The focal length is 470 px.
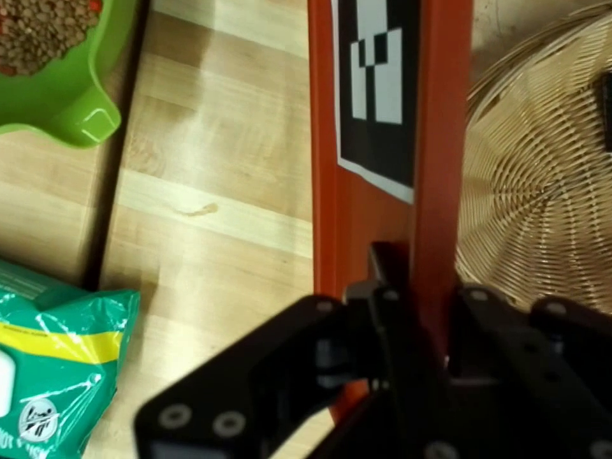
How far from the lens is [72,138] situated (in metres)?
0.242

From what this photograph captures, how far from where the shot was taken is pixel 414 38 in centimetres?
10.9

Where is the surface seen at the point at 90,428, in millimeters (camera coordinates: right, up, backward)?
(-160, -148, -357)

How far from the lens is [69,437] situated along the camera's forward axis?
1.138 feet

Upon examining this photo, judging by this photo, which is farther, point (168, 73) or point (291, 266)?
point (291, 266)

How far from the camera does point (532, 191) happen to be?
297 mm

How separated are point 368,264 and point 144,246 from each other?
0.223 meters

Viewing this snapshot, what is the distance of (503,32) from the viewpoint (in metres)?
0.291

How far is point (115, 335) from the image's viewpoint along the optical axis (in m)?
0.334

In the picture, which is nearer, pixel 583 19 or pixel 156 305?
pixel 583 19

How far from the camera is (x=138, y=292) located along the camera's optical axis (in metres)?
0.331

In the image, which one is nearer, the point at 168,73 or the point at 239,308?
the point at 168,73

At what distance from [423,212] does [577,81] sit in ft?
0.750

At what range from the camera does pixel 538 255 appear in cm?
30.3

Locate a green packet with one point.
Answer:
[45,357]

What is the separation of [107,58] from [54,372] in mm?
218

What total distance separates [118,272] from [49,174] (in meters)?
0.082

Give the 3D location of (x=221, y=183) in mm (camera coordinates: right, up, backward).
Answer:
(-59, 32, -329)
